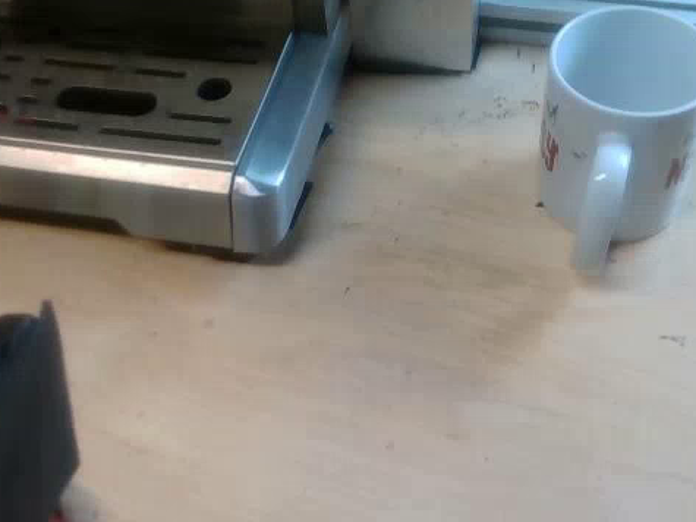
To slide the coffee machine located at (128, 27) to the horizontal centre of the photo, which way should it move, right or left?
right

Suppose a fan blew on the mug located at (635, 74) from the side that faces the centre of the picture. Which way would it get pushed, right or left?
right

